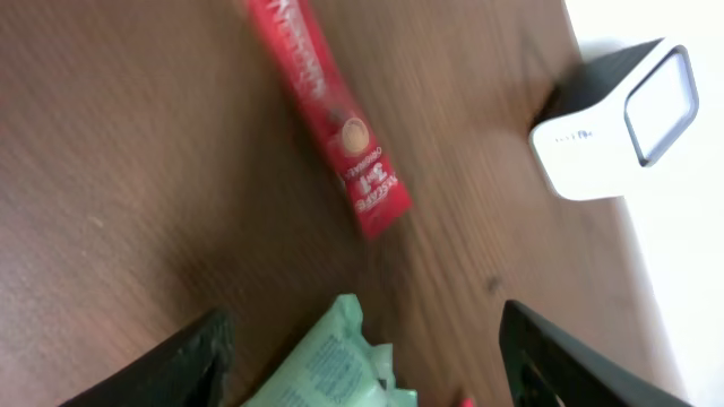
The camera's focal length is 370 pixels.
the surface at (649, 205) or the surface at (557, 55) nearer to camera the surface at (557, 55)
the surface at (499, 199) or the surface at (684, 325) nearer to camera the surface at (499, 199)
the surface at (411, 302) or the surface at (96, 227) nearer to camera the surface at (96, 227)
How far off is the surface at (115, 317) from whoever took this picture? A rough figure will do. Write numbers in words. twelve centimetres
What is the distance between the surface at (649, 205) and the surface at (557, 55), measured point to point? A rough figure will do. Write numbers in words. twenty-two centimetres
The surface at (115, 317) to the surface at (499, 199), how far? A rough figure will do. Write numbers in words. twenty-five centimetres
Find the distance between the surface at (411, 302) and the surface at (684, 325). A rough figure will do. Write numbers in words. fifty-one centimetres
